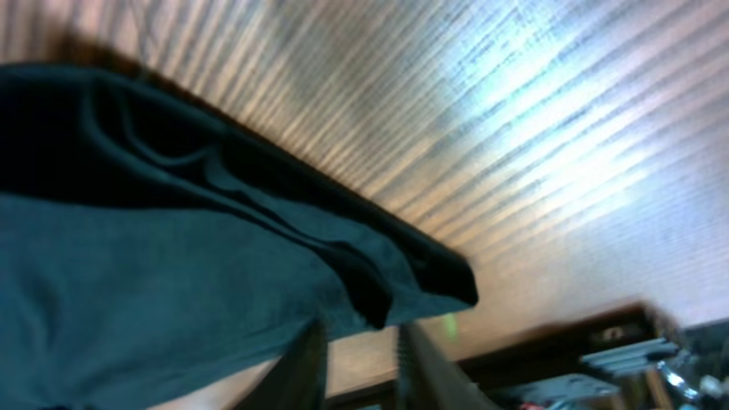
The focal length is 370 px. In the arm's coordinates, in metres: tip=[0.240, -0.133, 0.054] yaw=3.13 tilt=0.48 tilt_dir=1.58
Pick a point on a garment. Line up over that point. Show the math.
Garment: pixel (186, 244)
Spot straight below the gripper: (360, 165)
Gap right in the image: about -0.077 m
Gap up in the image: about -0.042 m
Image right, in the arm's axes = (cos(yaw), sin(yaw)) = (cos(3.13), sin(3.13)) = (-1.000, 0.012)
Image up, in the arm's axes = (-sin(yaw), cos(yaw)) = (-0.012, -1.000)
Move = gap right * image right + gap up * image up = -0.077 * (-1.000, 0.012) + (-0.042) * (-0.012, -1.000) = (0.078, 0.041) m
Goal = tip + move = (0.240, -0.133) + (0.078, 0.041) = (0.318, -0.092) m
Length of the move = sqrt(0.078^2 + 0.041^2) = 0.088 m
Already lined up (within 0.02 m)? 0.088 >= 0.02, so no
